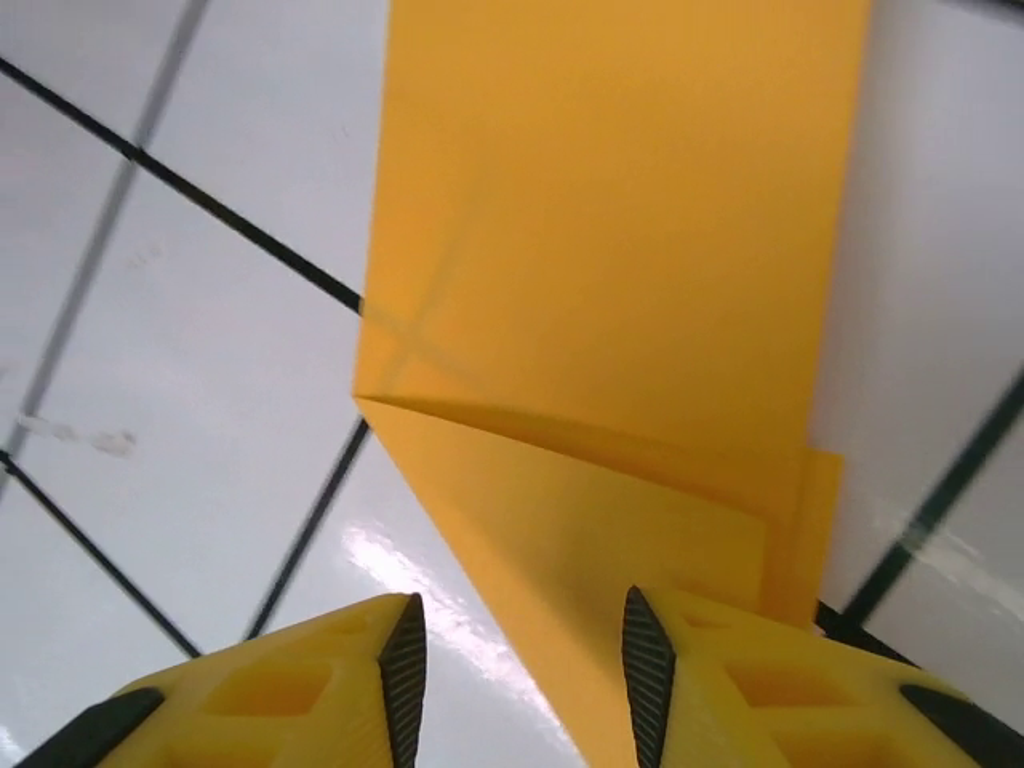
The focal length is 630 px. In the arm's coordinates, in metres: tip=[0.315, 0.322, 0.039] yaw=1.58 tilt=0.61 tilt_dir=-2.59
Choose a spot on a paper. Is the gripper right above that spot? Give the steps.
Paper: pixel (608, 242)
Going straight down, the gripper lands at: (575, 578)
Error right in the image ≈ 0.009 m
Error up in the image ≈ 0.063 m
Image right, in the arm's axes = (cos(yaw), sin(yaw)) = (cos(1.58), sin(1.58)) = (-0.009, 1.000)
Image up, in the arm's axes = (-sin(yaw), cos(yaw)) = (-1.000, -0.009)
Move = error right × image right + error up × image up = 0.009 × (-0.009, 1.000) + 0.063 × (-1.000, -0.009) = (-0.063, 0.008) m
Target = tip + move = (0.315, 0.322) + (-0.063, 0.008) = (0.252, 0.330) m
Length of the move = √((-0.063)² + 0.008²) = 0.064 m
Lined up (within 0.02 m)? 0.064 ≥ 0.02, so no
